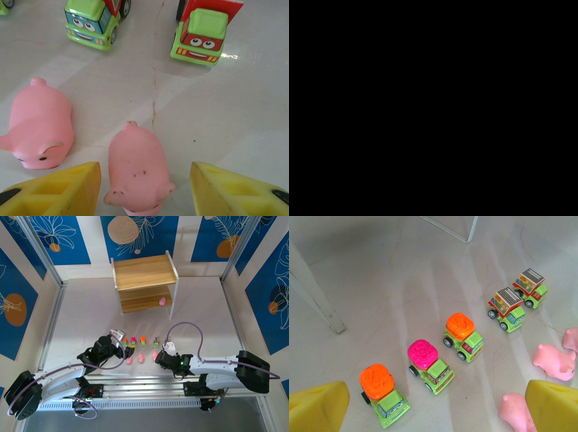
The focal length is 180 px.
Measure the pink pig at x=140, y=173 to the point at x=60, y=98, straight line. Roughly 2.3 inches
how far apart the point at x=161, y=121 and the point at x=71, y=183 Roughly 2.4 inches
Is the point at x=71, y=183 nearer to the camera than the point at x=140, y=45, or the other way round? The point at x=71, y=183
